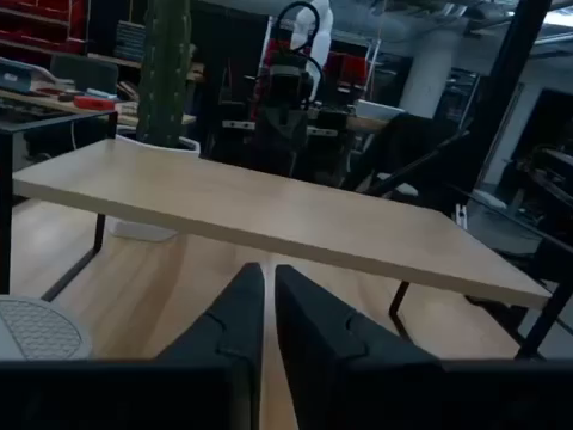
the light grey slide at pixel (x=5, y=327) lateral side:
Left.
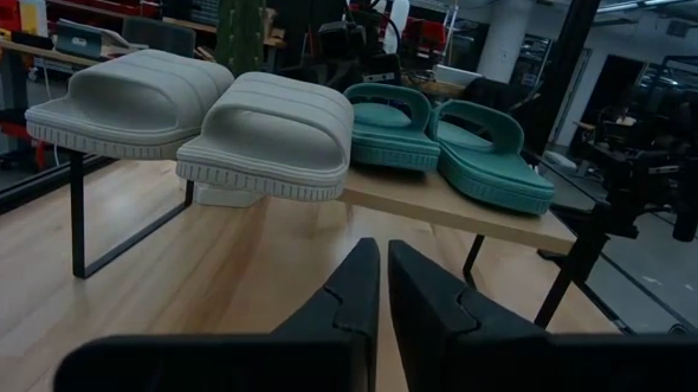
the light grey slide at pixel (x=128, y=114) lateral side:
Left.
